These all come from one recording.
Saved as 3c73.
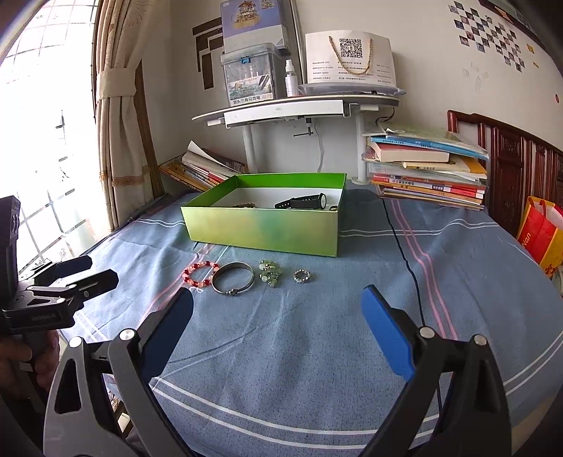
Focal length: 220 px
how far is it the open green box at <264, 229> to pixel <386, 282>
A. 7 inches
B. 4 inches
A.

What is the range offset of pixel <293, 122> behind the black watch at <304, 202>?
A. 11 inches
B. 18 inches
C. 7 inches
C.

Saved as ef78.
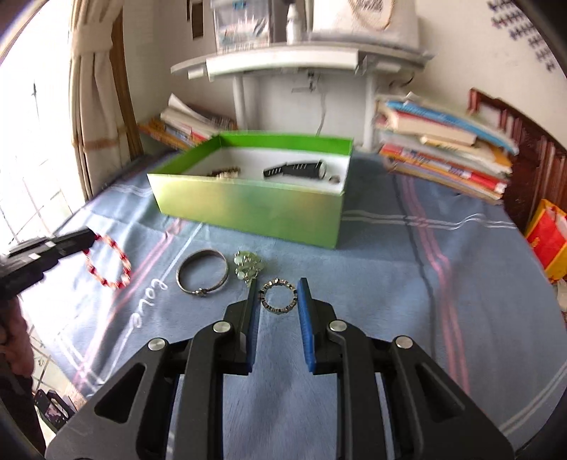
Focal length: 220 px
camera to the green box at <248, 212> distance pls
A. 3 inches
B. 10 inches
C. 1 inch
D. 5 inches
B.

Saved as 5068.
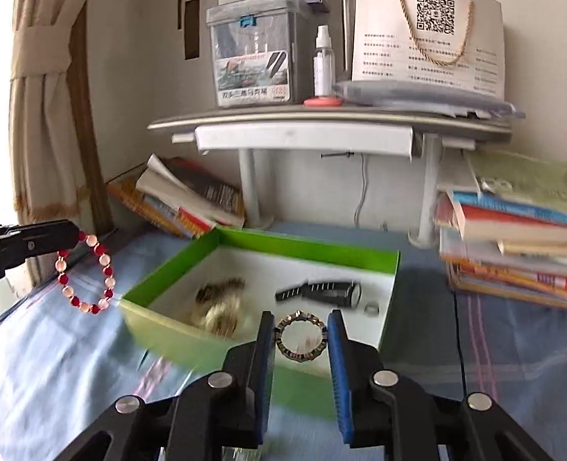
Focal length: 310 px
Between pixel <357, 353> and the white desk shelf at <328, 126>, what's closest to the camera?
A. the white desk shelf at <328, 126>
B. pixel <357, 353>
B.

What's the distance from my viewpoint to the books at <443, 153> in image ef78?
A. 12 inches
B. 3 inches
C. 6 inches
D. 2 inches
A.

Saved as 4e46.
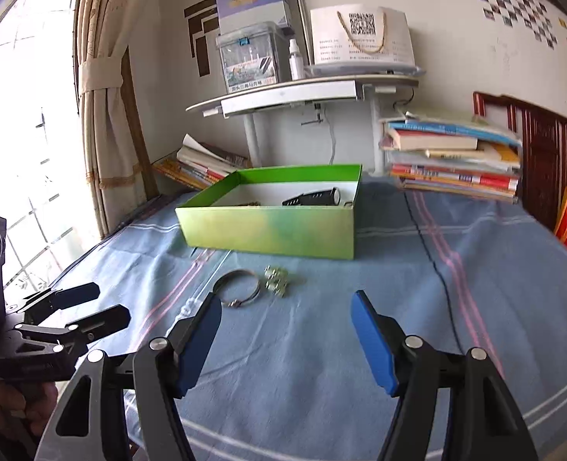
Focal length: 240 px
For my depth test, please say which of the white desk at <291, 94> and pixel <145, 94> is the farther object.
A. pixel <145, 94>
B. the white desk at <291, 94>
A.

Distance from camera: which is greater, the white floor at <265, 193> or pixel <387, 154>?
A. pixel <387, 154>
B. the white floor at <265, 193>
B.

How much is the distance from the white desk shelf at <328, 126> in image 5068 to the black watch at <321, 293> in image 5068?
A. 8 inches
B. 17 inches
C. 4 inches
A.

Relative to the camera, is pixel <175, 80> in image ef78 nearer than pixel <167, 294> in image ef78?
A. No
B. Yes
A.

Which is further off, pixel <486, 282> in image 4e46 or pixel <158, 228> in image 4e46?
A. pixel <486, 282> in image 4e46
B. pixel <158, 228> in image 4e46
B.

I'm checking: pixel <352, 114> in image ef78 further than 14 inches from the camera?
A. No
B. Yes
B.

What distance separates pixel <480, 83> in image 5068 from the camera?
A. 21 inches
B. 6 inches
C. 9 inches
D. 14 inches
D.

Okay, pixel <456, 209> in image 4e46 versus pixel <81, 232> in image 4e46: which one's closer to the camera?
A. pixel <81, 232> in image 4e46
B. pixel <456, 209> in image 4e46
B.

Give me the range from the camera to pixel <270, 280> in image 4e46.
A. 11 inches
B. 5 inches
A.

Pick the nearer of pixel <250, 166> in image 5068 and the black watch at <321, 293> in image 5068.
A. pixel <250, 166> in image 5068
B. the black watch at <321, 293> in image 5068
B.

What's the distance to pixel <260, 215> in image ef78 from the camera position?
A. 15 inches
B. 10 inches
B.

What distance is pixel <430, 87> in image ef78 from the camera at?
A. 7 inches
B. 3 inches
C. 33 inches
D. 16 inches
D.

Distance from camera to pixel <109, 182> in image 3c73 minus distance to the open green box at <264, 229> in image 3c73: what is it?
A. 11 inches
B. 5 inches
B.

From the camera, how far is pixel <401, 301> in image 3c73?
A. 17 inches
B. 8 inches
B.

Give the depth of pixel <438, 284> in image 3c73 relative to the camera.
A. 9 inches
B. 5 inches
A.

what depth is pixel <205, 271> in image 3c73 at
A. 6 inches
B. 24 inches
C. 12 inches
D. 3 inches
C.

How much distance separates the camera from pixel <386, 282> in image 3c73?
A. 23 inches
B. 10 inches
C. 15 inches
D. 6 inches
B.

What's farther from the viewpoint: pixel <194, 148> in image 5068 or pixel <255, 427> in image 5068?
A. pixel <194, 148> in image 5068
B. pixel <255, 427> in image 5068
A.

